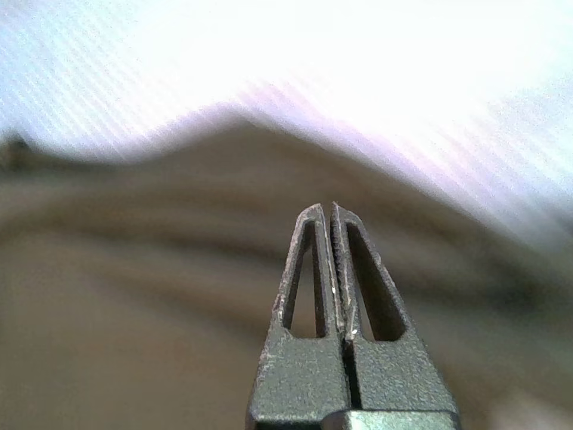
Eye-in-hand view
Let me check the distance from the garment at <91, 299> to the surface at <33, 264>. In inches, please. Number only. 2.0
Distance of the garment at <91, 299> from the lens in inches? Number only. 9.9
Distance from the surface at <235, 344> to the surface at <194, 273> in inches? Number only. 1.9
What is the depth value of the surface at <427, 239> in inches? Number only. 7.3
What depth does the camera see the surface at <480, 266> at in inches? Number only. 7.0
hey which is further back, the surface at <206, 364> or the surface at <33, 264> surface at <33, 264>
